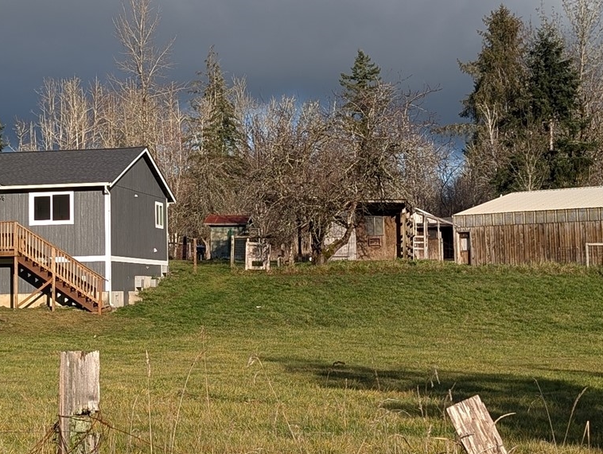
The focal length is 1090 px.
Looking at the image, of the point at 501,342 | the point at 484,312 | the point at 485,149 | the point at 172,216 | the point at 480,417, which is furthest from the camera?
the point at 485,149

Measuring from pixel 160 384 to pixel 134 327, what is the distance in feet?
55.3

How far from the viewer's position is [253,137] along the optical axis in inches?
1981

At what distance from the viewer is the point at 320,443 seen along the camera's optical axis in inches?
421

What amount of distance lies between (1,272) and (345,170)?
1694 cm

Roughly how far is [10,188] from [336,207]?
15768 mm

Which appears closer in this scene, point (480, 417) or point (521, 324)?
point (480, 417)

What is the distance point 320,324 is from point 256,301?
13.7ft

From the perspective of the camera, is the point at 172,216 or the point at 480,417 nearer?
the point at 480,417

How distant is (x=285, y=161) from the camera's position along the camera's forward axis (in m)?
48.4

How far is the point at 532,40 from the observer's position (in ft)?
233

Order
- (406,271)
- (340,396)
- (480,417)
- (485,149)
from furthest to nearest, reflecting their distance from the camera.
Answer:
(485,149) → (406,271) → (340,396) → (480,417)

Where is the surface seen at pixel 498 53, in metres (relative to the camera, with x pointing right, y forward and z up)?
(13.48, 74.82, 11.91)

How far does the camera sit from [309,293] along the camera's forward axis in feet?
129

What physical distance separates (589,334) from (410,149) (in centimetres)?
2206

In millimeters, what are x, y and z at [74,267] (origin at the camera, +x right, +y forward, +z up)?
(-7881, 37482, -1410)

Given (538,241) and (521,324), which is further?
(538,241)

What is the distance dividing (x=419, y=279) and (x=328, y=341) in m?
13.3

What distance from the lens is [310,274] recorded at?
1716 inches

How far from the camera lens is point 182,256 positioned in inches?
2601

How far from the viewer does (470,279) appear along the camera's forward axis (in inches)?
1628

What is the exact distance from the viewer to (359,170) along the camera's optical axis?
50.1 m

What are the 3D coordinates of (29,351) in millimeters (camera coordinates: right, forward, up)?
(-6262, 24950, -2878)
